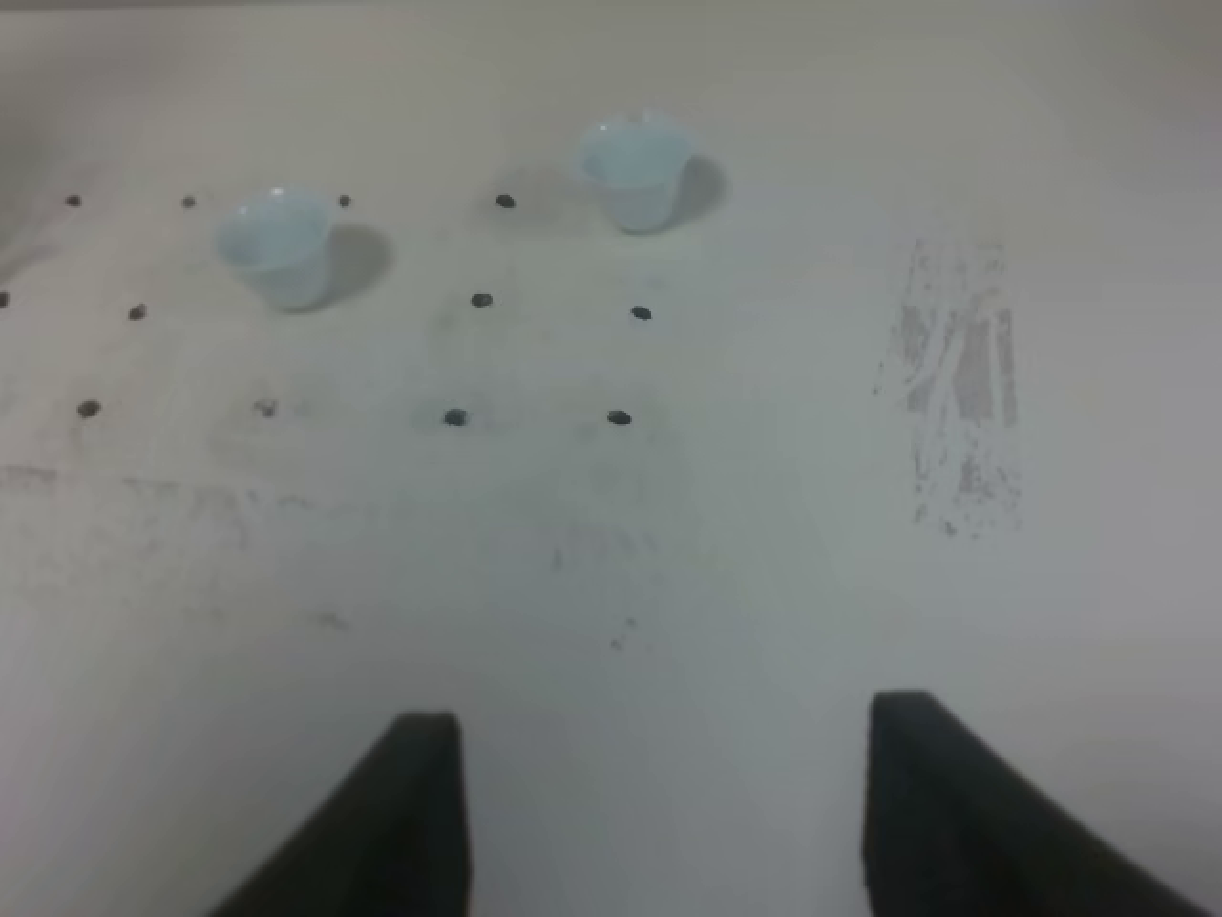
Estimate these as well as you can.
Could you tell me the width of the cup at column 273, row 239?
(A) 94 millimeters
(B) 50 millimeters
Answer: (B)
